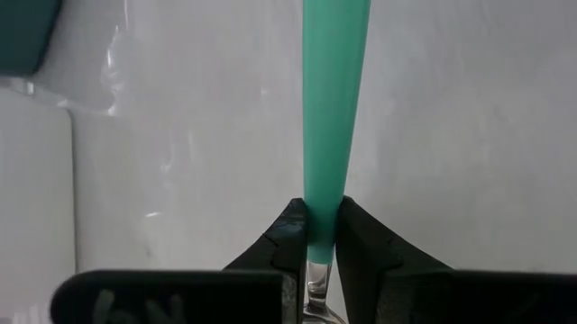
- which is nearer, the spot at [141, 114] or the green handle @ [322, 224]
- The green handle @ [322, 224].
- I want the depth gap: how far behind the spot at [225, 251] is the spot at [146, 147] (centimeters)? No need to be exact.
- Approx. 4 centimeters.
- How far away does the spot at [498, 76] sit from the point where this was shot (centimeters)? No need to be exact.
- Approx. 14 centimeters.
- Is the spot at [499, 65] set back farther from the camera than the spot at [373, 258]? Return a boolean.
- True
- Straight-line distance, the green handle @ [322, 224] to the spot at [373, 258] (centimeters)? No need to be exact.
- Approx. 3 centimeters.
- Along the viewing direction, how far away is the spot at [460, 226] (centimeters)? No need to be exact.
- Approx. 14 centimeters.
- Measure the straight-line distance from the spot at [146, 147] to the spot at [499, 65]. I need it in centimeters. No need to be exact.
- Approx. 24 centimeters.
